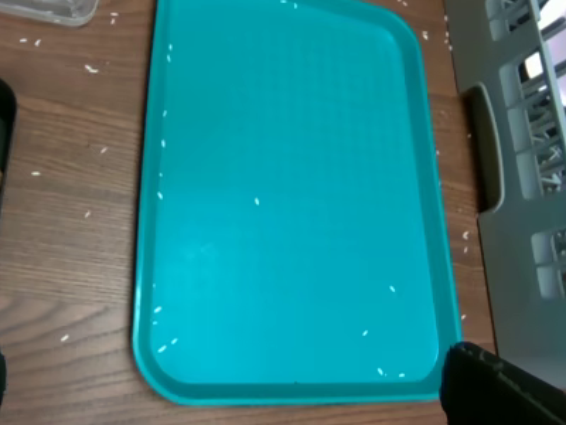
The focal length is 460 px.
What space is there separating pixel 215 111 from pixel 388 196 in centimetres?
19.4

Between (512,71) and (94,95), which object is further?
(512,71)

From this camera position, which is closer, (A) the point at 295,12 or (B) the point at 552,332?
(B) the point at 552,332

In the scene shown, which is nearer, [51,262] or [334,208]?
[51,262]

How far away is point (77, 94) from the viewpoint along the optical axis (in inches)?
14.31

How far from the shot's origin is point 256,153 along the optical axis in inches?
16.70

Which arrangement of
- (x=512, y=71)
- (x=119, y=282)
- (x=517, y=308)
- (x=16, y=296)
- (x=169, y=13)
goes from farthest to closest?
(x=512, y=71) → (x=517, y=308) → (x=169, y=13) → (x=119, y=282) → (x=16, y=296)

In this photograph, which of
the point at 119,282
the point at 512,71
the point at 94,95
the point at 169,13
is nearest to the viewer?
the point at 119,282

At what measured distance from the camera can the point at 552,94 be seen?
1.580ft

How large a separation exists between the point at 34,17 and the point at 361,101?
0.327 meters

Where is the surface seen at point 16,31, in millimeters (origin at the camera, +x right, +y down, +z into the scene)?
(-223, -151, 354)

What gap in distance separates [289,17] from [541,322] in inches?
15.26

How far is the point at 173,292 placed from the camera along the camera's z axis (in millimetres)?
355

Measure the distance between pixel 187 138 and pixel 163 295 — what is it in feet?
0.451

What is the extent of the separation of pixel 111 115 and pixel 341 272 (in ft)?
0.810

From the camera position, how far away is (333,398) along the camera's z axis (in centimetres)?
38.0

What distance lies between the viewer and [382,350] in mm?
428

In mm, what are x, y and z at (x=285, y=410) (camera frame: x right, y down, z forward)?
(0, 157, 374)

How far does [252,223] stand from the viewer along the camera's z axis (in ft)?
1.322

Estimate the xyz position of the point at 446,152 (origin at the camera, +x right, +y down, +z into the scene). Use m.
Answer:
(0.180, -0.068, 0.538)

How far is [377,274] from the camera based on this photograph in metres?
0.448

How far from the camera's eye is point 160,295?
35.1 cm

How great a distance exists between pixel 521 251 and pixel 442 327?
0.113m
